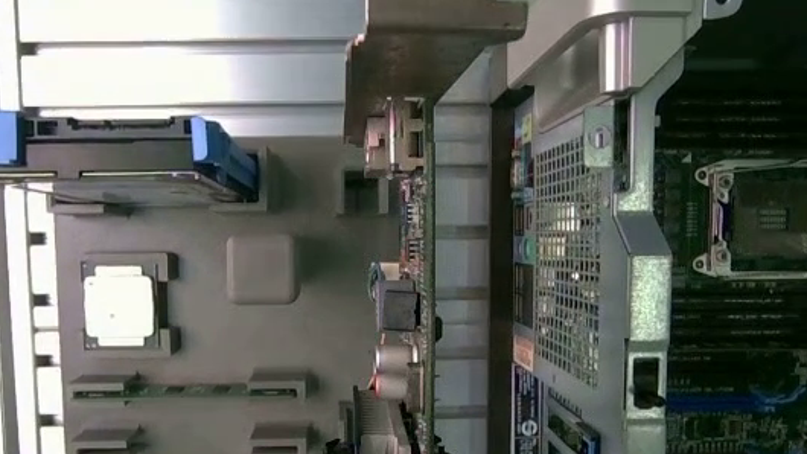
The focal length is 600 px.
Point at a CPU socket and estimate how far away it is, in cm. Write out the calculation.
Location: (774, 217)
Opposite edges: (771, 160), (771, 278)
Size in the image = 278 - 160 = 118 px
True size ≈ 7.4 cm
Distance = focal length * true size / size in the image = 600 * 7.4 / 118 = 37.6 cm
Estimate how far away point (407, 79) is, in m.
0.115
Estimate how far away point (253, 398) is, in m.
0.365
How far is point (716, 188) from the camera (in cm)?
36.9
